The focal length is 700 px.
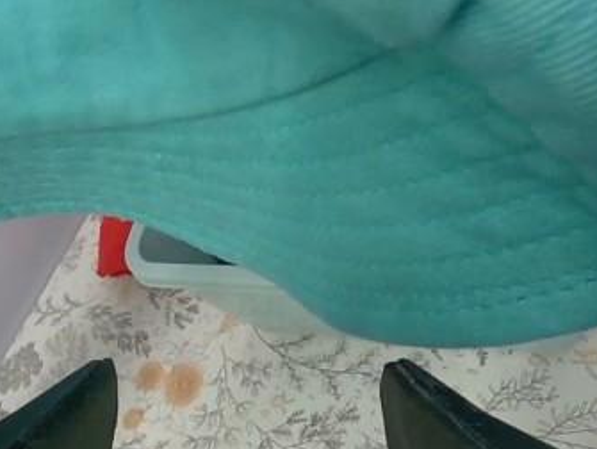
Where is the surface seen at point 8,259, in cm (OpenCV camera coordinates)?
(-32.6, 3.8, 76.3)

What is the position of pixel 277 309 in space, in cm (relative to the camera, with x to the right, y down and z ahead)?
(-1.5, 5.9, 48.4)

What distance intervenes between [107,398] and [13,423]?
33 millimetres

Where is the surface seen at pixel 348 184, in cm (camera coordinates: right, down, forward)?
(1.0, -0.8, 14.3)

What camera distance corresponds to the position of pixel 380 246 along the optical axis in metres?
0.144

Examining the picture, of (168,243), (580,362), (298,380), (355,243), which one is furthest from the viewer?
(298,380)

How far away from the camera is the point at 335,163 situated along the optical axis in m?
0.142

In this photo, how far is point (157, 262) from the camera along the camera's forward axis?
45.2 cm

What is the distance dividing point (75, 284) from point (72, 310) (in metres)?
0.032

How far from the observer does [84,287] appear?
0.706 meters

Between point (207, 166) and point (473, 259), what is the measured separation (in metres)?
0.060

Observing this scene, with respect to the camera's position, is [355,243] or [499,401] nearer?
[355,243]

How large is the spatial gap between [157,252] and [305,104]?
13.58 inches

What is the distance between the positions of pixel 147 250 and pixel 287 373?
0.499 ft

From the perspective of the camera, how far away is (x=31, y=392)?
66.3 cm

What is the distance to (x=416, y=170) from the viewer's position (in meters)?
0.136

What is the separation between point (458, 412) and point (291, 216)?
5.7cm

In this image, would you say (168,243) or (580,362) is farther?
(168,243)

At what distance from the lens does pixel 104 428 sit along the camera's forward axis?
0.439 ft

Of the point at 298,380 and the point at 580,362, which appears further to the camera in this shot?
the point at 298,380

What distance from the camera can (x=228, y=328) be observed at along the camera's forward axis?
1.932 ft

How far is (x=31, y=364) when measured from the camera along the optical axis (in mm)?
684

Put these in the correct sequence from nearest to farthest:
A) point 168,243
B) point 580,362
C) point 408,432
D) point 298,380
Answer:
point 408,432 → point 580,362 → point 168,243 → point 298,380
